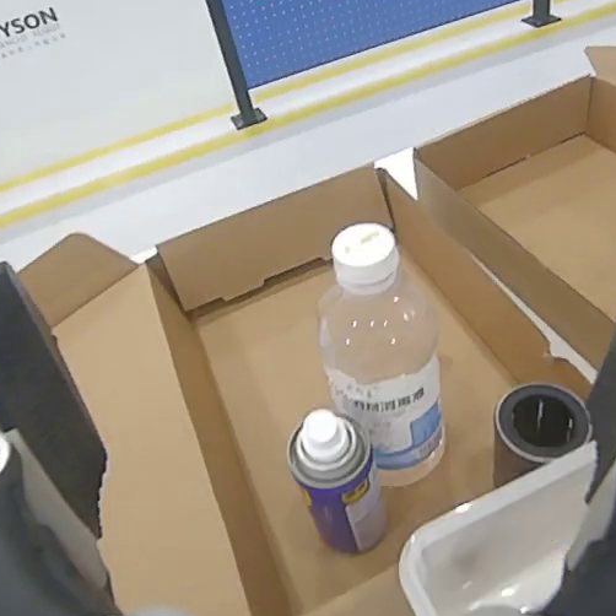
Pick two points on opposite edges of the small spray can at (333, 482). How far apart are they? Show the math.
Real span ~ 3.9 cm
Edges: (304, 496), (375, 465)
Apparent span = sqrt((375 - 304)**2 + (496 - 465)**2) = 77 px
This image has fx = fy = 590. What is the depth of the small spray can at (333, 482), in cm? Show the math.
Depth = focal length * real span / apparent span = 590 * 3.9 / 77 = 29.9 cm
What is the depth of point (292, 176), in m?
2.144
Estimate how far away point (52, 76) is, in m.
2.182
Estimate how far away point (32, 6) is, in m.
2.021
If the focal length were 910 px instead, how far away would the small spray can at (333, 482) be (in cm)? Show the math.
Depth = focal length * real span / apparent span = 910 * 3.9 / 77 = 46.1 cm
